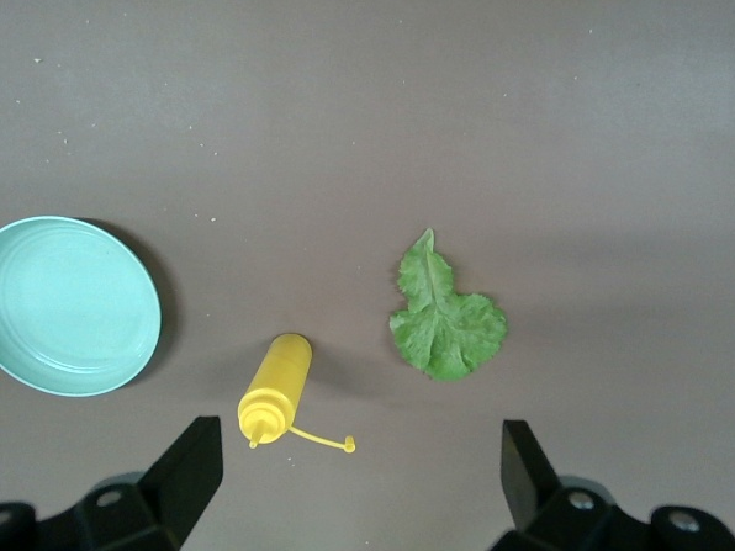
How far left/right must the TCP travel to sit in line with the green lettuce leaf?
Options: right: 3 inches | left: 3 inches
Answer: right: 3 inches
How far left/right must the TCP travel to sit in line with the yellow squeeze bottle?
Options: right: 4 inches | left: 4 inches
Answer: left: 4 inches
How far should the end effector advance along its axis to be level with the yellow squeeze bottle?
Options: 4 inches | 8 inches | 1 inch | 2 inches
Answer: 8 inches
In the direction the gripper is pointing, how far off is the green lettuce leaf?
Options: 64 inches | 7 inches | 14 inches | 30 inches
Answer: 14 inches
